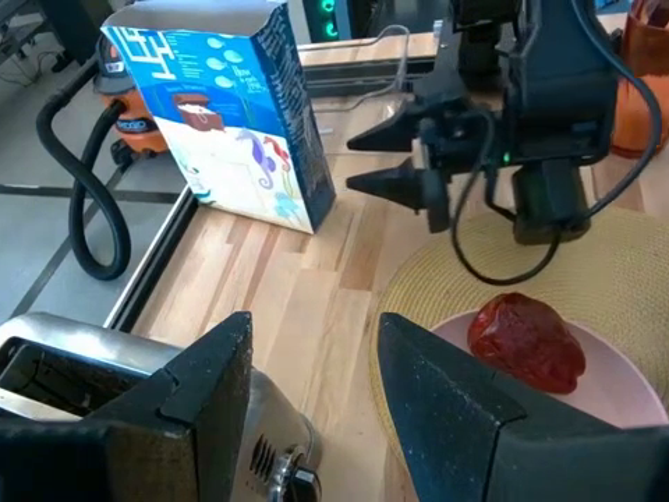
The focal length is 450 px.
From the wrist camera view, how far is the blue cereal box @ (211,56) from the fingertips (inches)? ~15.6in
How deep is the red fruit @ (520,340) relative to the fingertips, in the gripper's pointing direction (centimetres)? ~21.1cm
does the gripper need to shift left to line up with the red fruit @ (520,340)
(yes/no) no
